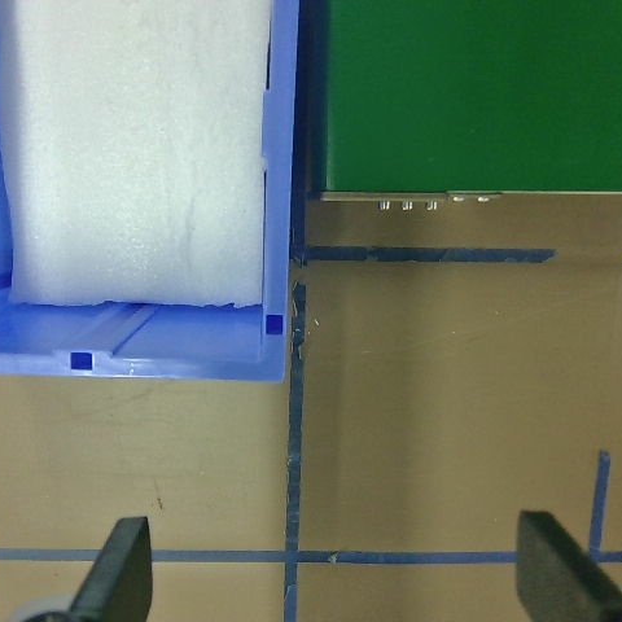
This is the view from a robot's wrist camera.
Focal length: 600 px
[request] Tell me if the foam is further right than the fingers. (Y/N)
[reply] N
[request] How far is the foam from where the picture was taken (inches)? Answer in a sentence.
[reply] In this image, the depth of the foam is roughly 14.9 inches.
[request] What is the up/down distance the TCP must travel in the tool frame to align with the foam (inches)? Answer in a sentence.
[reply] Aligning the fingers with the foam, as seen in the wrist camera, takes a vertical move of 6.6 inches up.
